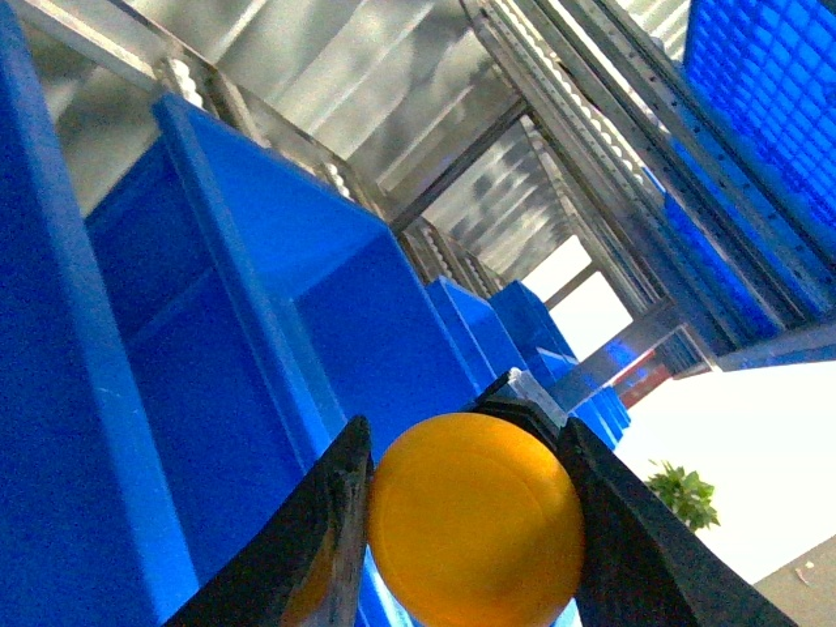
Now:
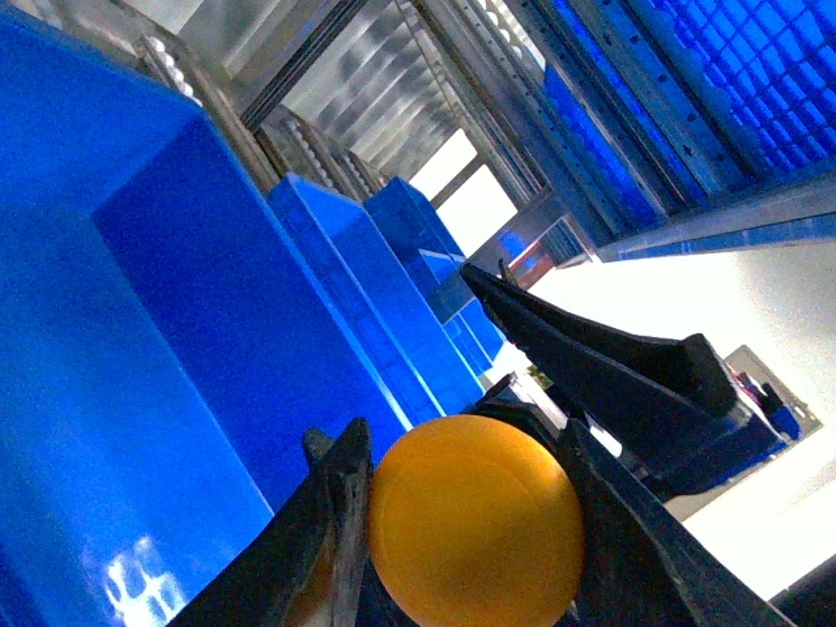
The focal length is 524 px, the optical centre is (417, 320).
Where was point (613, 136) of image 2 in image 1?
[730, 257]
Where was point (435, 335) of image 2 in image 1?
hidden
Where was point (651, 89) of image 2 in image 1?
[762, 223]
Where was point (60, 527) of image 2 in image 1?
hidden
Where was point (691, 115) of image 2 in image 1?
[800, 246]
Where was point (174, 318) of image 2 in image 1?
[347, 385]
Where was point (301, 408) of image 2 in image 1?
hidden
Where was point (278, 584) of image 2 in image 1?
on the gripper
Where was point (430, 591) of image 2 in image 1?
moved
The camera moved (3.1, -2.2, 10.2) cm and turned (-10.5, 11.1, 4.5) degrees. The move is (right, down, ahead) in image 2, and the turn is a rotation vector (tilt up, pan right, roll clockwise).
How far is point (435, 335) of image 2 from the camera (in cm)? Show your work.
Same point in image 1: hidden, so can't triangulate
Depth ≈ 88.6 cm
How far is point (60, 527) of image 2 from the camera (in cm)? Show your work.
Same point in image 1: hidden, so can't triangulate
Depth ≈ 32.8 cm
